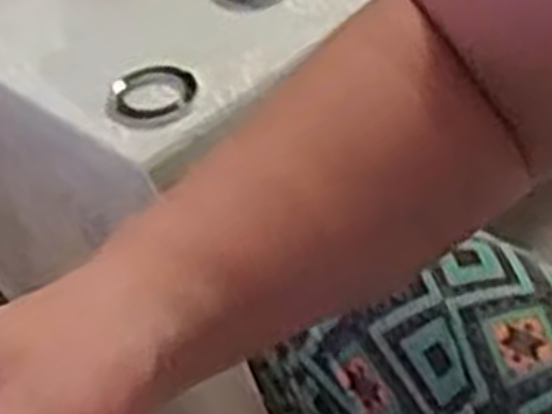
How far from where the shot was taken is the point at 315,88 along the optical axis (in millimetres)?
402

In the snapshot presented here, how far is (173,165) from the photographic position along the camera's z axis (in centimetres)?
81.0

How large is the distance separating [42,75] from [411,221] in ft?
1.692

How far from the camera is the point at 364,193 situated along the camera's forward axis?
39.5 cm

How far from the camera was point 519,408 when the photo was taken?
0.590 metres

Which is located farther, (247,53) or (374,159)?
(247,53)

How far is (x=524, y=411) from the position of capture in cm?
58.8

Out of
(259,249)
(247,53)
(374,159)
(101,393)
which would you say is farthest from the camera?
(247,53)

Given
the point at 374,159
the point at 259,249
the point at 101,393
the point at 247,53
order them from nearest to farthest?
the point at 101,393 → the point at 259,249 → the point at 374,159 → the point at 247,53

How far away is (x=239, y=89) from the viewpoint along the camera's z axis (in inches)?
33.52

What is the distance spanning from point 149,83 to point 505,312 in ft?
1.161

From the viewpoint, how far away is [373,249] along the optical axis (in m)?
0.398

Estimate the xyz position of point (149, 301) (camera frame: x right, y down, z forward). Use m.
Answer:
(-0.034, 0.025, 0.320)

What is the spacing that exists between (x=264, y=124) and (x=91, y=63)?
509mm

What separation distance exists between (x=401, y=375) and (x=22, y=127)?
1.266 ft

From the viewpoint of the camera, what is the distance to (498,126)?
41.6 cm

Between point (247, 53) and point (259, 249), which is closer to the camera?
point (259, 249)

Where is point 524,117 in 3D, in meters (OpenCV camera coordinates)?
(0.088, -0.032, 0.418)

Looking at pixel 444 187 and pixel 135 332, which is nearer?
pixel 135 332

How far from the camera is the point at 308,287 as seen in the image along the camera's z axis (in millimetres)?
380

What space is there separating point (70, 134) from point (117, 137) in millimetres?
45

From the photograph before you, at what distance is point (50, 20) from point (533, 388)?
0.509m

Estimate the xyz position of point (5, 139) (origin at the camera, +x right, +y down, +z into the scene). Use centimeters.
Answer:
(-20.7, -5.2, 92.5)
